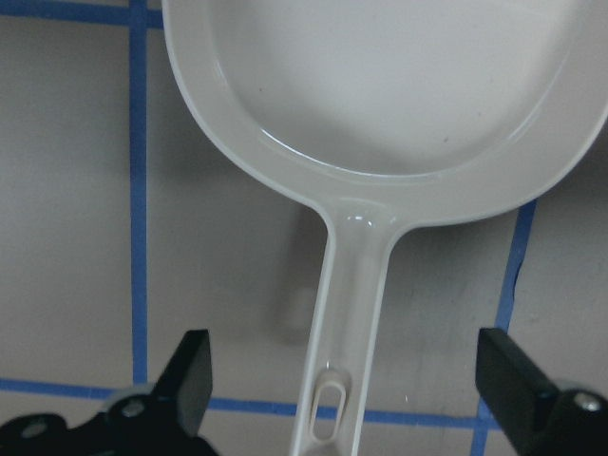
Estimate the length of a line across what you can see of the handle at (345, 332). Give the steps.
Real span ≈ 3.0 cm
Edge pixels: (312, 327), (375, 337)
Span in the image = √((375 - 312)² + (337 - 327)²) = 64 px
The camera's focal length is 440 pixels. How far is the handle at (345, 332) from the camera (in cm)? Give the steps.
Depth = focal length × real span / span in the image = 440 × 3.0 / 64 = 20.6 cm
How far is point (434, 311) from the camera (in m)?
0.296
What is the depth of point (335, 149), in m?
0.265
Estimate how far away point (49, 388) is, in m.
0.308
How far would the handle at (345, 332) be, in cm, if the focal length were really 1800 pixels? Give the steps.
Depth = focal length × real span / span in the image = 1800 × 3.0 / 64 = 84.4 cm
